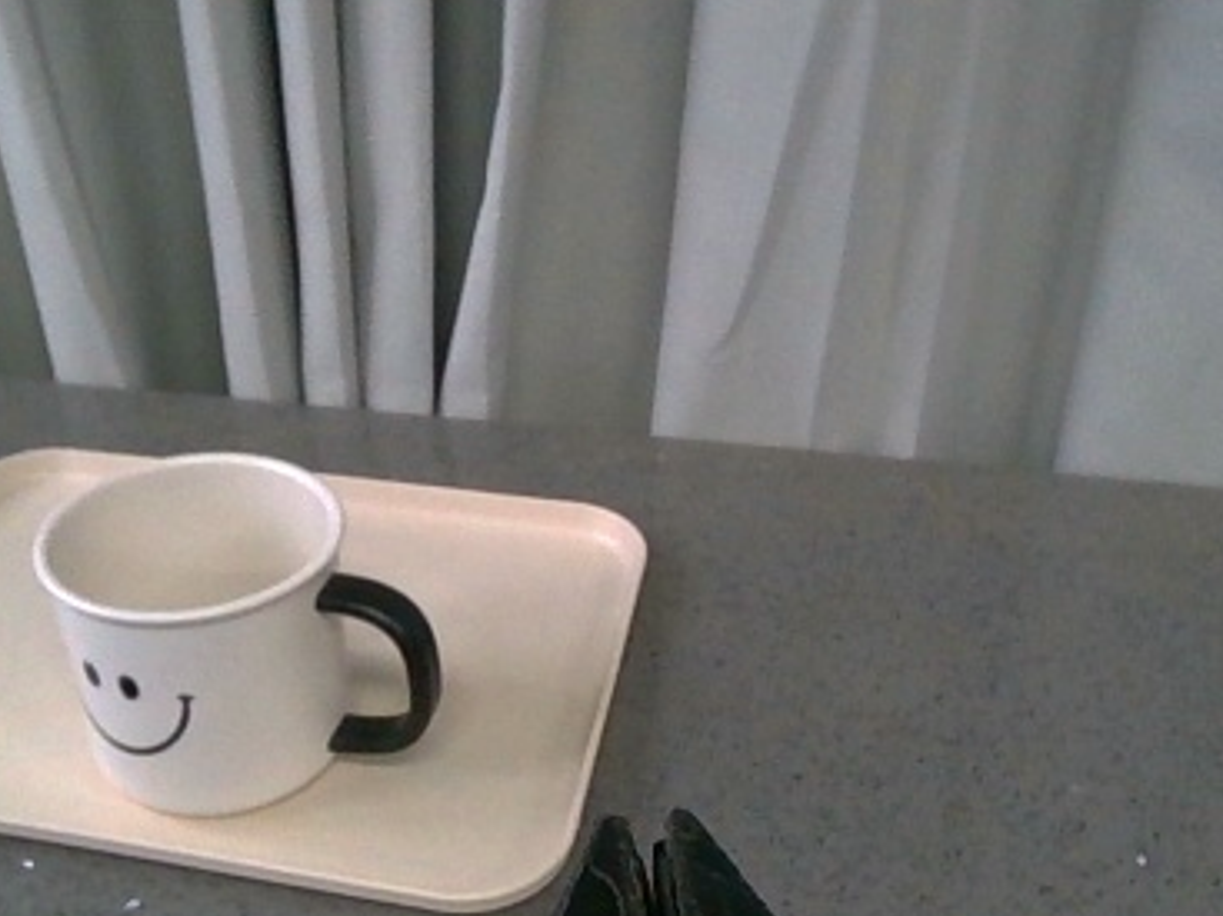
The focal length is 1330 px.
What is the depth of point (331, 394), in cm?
68.6
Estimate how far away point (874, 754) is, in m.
0.46
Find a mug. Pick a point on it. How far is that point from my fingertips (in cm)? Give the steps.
Where the fingertips would meet: at (645, 853), depth ≈ 10.0 cm
Mug: at (188, 574), depth ≈ 46.3 cm
Forward = object depth − fingertip depth = 46.3 − 10.0 = 36.3 cm
Right of the fingertips ≈ -13.1 cm
Down from the fingertips ≈ -1.6 cm
Total distance = √(forward² + right² + down²) = √(36.3² + (-13.1)² + (-1.6)²) = 38.6 cm
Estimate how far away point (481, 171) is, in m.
0.61
